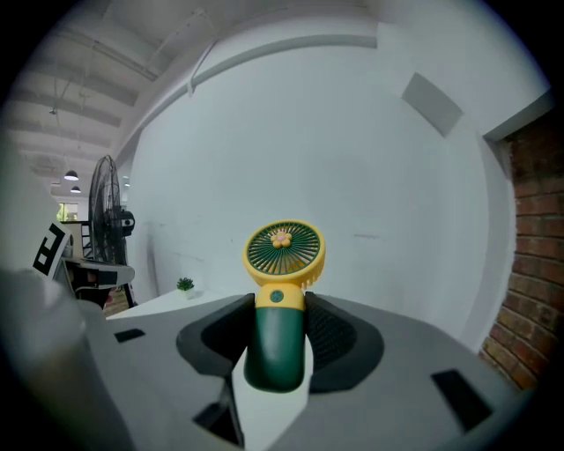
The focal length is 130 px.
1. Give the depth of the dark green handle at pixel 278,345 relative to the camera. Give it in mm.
73 millimetres.
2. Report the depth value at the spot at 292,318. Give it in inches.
3 inches.
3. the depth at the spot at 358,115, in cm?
34 centimetres.
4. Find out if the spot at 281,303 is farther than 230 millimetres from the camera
No.
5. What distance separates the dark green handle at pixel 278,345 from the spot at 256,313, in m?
0.03 metres.
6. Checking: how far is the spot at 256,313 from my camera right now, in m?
0.09 metres.
